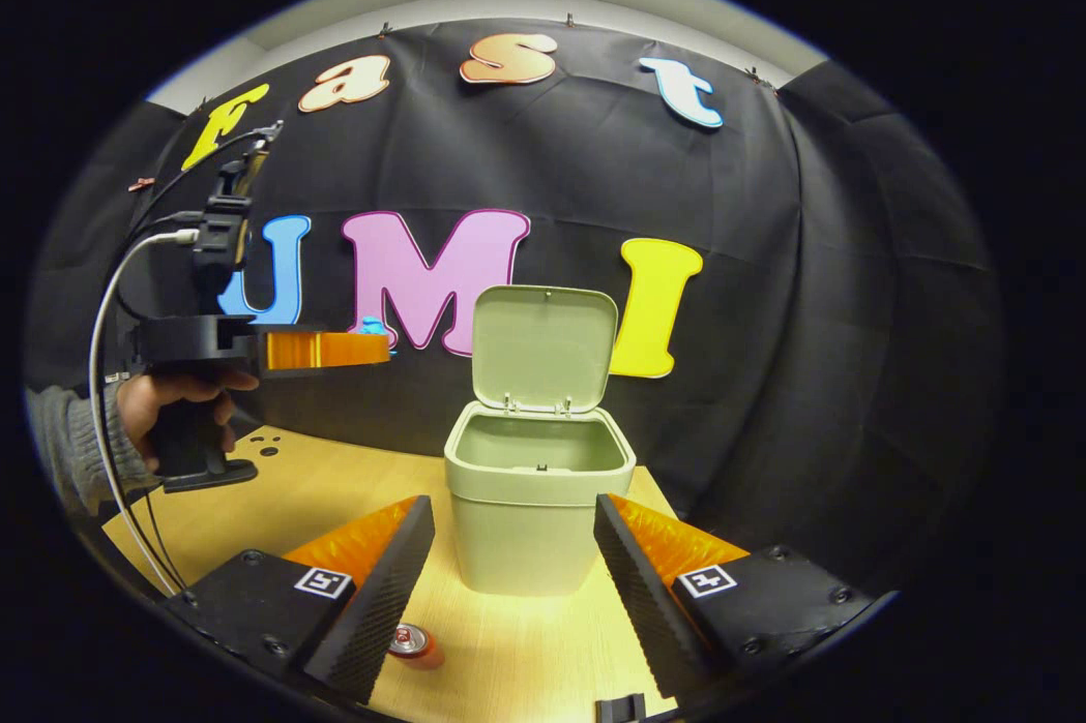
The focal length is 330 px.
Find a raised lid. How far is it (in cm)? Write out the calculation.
Position in the image: (544, 345)
Endpoints: (472, 342), (611, 355)
Span in the image = √((611 − 472)² + (355 − 342)²) = 140 px
True span ≈ 19.1 cm
Depth = focal length × true span / span in the image = 330 × 19.1 / 140 = 45.0 cm
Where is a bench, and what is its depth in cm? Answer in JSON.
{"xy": [336, 485], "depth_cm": 59.4}
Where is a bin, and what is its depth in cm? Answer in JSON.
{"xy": [533, 494], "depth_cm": 28.6}
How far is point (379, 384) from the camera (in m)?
0.661
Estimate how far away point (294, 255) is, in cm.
52.4
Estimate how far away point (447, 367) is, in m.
0.631
